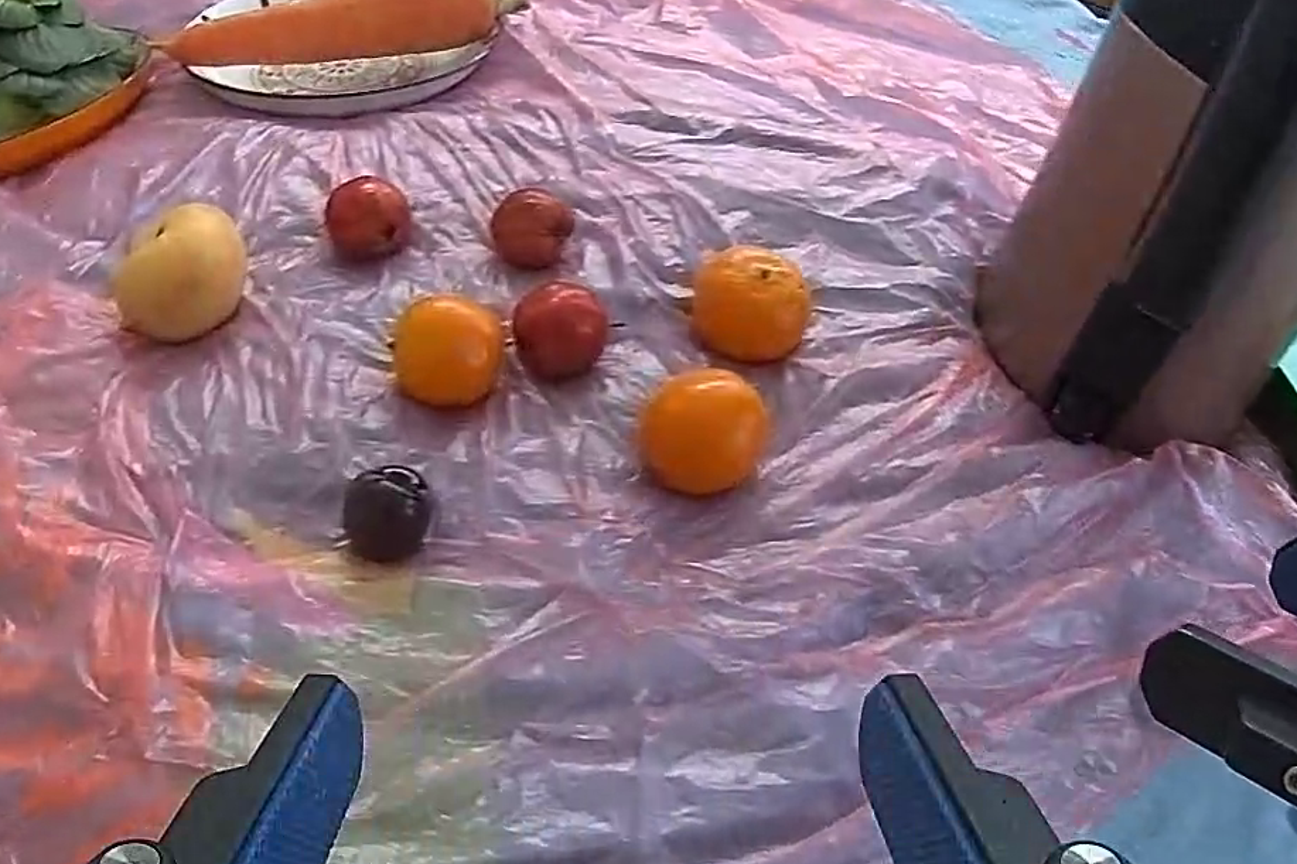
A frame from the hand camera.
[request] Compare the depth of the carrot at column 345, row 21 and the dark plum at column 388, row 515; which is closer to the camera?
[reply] dark plum
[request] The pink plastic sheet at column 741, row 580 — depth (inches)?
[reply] 9.8
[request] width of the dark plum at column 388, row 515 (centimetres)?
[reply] 2.6
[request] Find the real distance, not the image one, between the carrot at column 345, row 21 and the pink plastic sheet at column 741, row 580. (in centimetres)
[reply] 36.8
